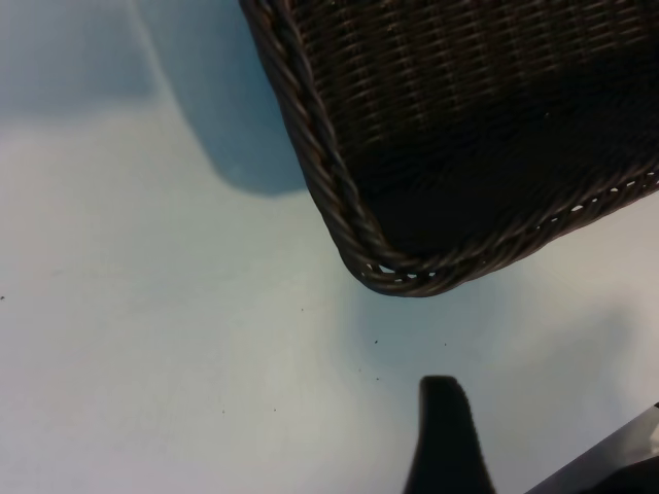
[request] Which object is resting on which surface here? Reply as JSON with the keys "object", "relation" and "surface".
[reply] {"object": "dark brown woven basket", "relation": "on", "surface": "pale surface"}
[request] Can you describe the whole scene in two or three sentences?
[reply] A dark brown woven basket with a braided rim sits on a pale, speckled surface, partly cut off by the top and right edges of the view. Soft bluish shadows fall on the surface around it. Dark parts of a gripper reach in from the bottom and the lower right corner.
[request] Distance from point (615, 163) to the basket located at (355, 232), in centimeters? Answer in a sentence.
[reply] Between the basket located at (355, 232) and point (615, 163), the distance is 15.6 cm.
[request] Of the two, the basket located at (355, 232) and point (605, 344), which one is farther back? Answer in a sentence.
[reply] Out of the basket located at (355, 232) and point (605, 344), the one further from the camera is point (605, 344).
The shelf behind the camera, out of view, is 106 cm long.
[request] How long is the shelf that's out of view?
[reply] The shelf is 106 cm long.
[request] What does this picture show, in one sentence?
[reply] It shows a dark brown woven basket on a pale surface, with dark gripper parts at the bottom edge.
